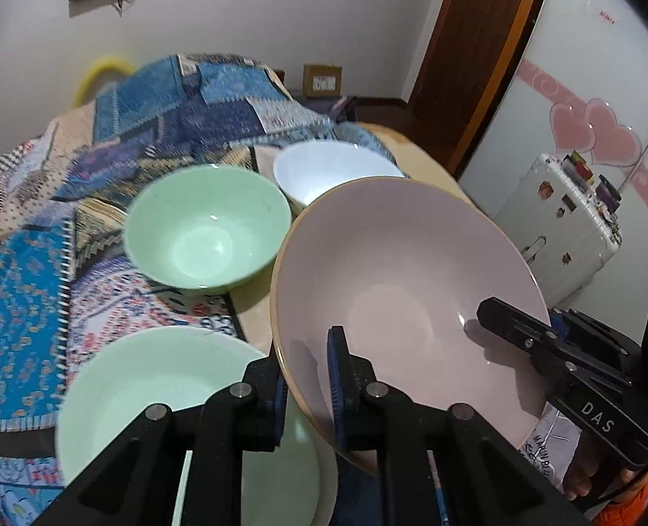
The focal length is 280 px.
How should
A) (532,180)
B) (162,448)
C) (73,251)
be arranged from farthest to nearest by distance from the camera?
(532,180) → (73,251) → (162,448)

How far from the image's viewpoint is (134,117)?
0.475 metres

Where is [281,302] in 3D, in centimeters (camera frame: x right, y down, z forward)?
(-1.6, 1.4, 10.1)

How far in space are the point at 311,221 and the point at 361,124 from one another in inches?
13.13

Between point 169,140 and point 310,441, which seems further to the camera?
point 169,140

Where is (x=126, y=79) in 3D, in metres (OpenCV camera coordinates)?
(-0.510, -0.489, 0.477)

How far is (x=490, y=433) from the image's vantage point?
2.12 inches

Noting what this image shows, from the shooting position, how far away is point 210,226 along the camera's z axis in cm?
26.4

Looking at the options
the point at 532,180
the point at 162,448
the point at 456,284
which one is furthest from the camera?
the point at 532,180

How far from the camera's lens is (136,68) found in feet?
2.917

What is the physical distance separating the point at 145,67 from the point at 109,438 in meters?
0.792

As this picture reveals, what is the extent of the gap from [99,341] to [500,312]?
0.938 ft

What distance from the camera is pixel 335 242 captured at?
0.144 meters

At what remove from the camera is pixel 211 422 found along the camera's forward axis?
0.059 metres

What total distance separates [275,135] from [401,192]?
35.6 centimetres

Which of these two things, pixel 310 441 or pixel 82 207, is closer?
pixel 310 441

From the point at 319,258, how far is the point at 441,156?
1.987 m

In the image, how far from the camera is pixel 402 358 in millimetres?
146

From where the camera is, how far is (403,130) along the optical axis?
183.5 centimetres

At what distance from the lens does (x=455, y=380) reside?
138mm

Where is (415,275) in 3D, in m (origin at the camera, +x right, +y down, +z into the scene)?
(0.058, 0.008, 0.171)

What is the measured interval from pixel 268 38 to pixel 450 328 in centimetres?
166.5

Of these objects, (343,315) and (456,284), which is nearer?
(343,315)
